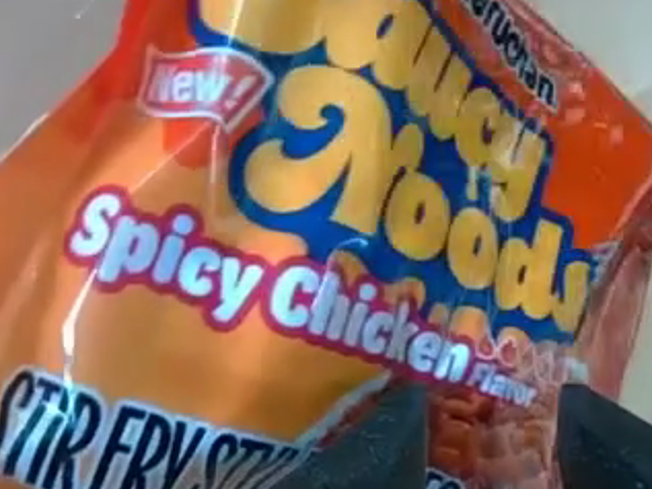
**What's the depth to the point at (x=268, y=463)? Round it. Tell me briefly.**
It's 4in away.

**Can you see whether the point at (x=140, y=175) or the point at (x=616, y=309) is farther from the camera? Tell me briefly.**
The point at (x=616, y=309) is further away.

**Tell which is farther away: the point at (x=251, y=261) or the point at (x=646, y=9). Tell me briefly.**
The point at (x=646, y=9) is further.

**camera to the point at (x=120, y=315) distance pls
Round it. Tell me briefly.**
Somewhere near 3in.

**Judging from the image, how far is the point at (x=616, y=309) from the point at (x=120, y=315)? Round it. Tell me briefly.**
4in

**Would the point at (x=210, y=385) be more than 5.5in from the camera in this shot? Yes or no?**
No

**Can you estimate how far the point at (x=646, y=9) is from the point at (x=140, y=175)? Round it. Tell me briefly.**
Close to 9in.

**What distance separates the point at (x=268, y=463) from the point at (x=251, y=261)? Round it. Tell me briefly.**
approx 1in

